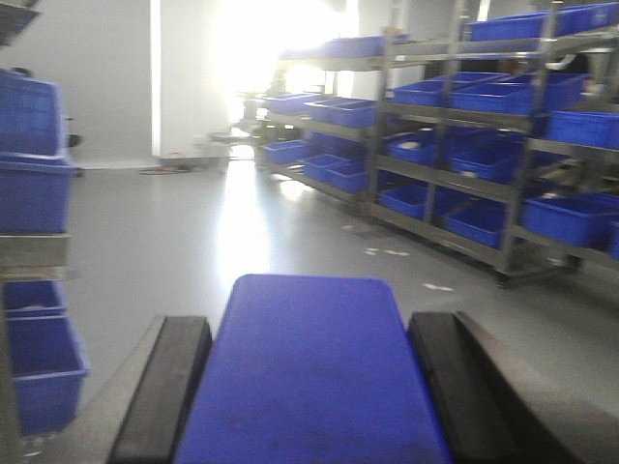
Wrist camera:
Prompt: Compute the norm of the vector from point [557, 315] to point [361, 247]. I need it in metres. Roughly is fine.
Response: approximately 1.2 m

Prompt: What's the depth to point [571, 119]? I need it in metres. Roughly is fine.
Response: approximately 2.3 m

Prompt: Estimate how far point [122, 429] lies from point [571, 119] in the physical scene. I need it in metres. Roughly is fine.
Response: approximately 2.6 m

Prompt: Point [546, 312] — depth? I need it in metres. Roughly is fine.
Response: approximately 2.6 m

Prompt: Camera-to-point [361, 247] range? I need it in metres. Roughly is fine.
Response: approximately 3.2 m

